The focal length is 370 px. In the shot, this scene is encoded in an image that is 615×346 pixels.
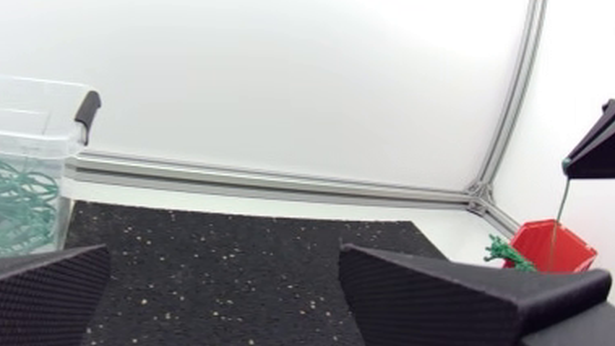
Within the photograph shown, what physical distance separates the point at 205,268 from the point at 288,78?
0.352 metres

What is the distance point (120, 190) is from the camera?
521 mm

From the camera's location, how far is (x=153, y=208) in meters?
0.475

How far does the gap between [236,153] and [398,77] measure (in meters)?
0.325

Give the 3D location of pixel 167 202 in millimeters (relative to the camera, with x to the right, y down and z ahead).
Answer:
(-209, 46, 526)

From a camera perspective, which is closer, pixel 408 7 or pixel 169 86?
pixel 169 86

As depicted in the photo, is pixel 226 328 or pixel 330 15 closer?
pixel 226 328

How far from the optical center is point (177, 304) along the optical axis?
1.020 ft

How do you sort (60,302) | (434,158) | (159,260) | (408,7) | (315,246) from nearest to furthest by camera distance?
(60,302)
(159,260)
(315,246)
(408,7)
(434,158)

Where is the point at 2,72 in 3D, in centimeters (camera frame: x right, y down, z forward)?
(-51.6, -17.5, 45.5)

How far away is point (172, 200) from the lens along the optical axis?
1.754ft

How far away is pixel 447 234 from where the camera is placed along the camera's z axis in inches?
24.27

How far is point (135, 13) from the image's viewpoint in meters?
0.501

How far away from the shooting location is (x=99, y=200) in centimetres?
47.1

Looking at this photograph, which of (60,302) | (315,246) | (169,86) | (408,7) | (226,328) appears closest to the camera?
(60,302)

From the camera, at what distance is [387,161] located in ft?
2.270

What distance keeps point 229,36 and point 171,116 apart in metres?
0.163

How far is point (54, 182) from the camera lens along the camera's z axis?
0.281 metres

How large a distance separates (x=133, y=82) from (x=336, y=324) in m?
0.474

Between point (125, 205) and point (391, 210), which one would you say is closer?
point (125, 205)

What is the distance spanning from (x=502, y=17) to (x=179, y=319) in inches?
31.65

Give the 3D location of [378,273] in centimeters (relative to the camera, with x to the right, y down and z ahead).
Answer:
(1.6, 2.1, 7.6)

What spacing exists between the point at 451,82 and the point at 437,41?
0.279 feet
